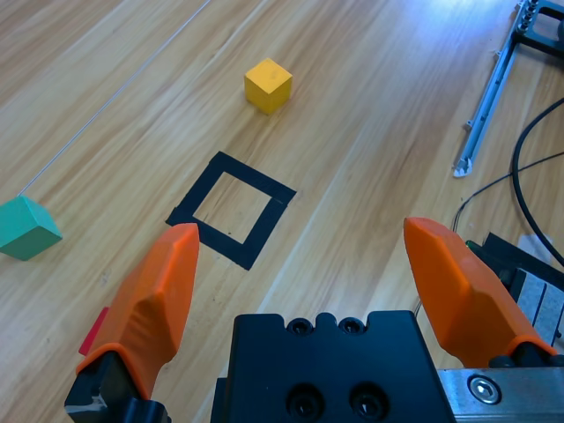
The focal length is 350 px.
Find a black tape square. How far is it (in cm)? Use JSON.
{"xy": [243, 255], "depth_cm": 35.3}
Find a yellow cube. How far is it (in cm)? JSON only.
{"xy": [267, 81], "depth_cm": 39.0}
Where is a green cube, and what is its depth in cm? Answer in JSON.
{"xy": [28, 229], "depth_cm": 31.4}
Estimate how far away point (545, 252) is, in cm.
36.6
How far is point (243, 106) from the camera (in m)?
0.43
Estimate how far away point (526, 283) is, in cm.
33.3
